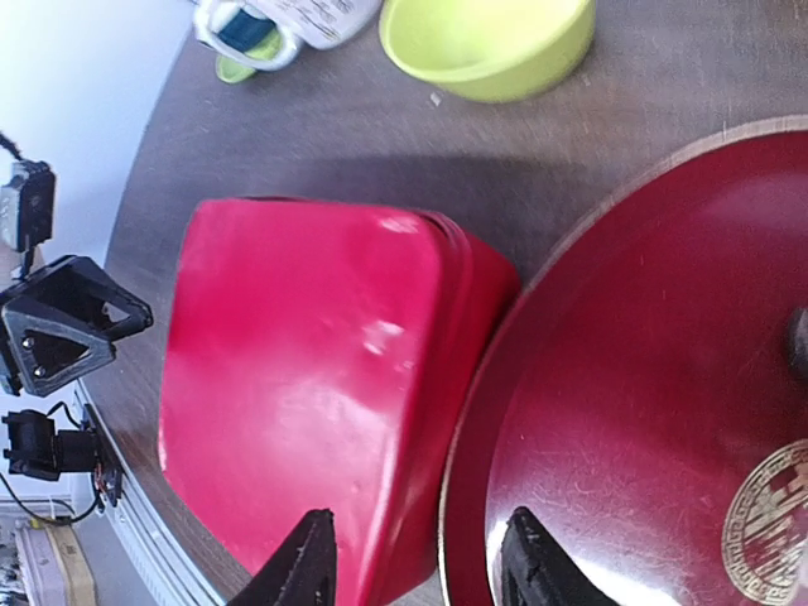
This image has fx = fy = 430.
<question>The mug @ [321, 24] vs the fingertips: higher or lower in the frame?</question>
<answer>higher</answer>
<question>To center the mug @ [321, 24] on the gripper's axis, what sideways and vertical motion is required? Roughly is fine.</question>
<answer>left by 7 cm, up by 17 cm</answer>
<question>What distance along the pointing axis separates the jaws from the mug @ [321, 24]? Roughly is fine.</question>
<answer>~27 cm</answer>
